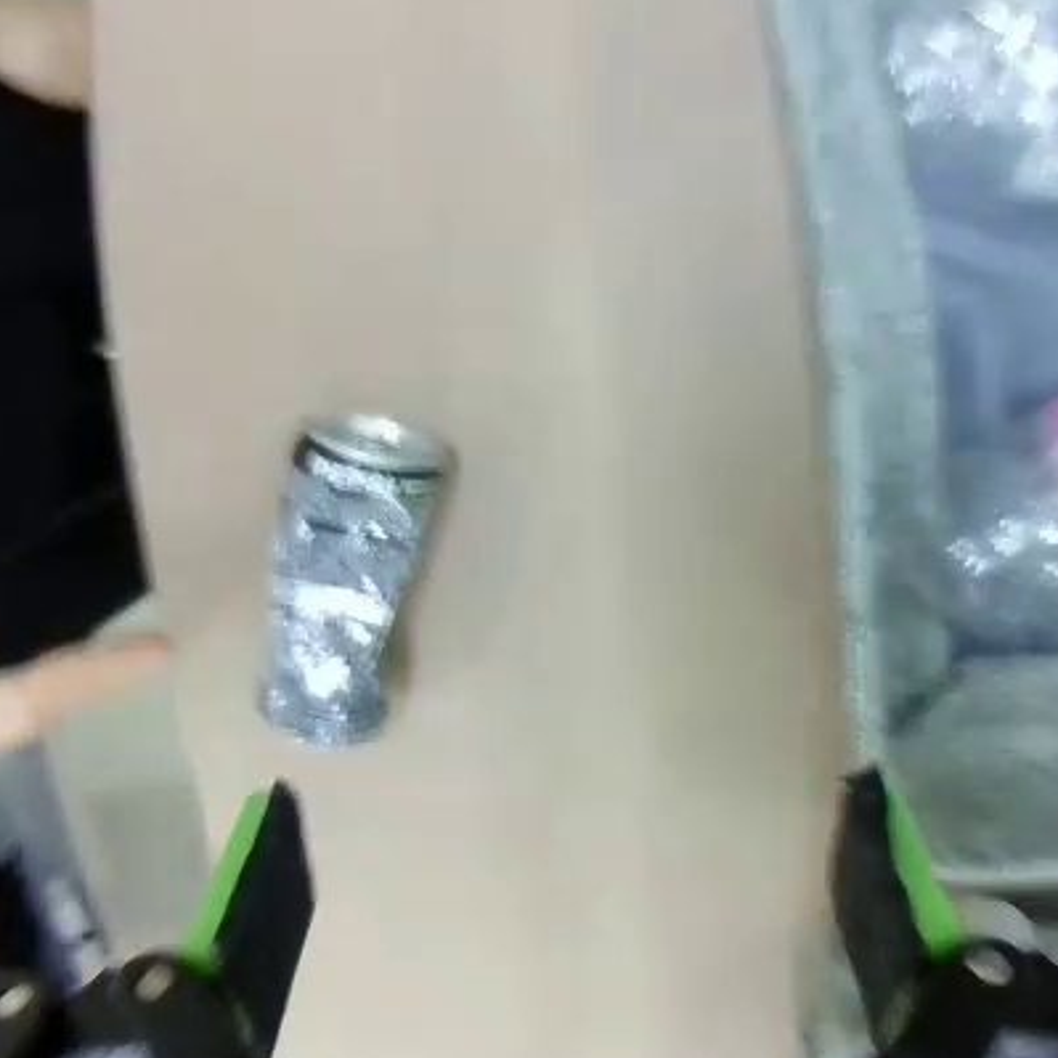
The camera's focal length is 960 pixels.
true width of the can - 4.9 centimeters.
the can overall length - 11.9 centimeters.
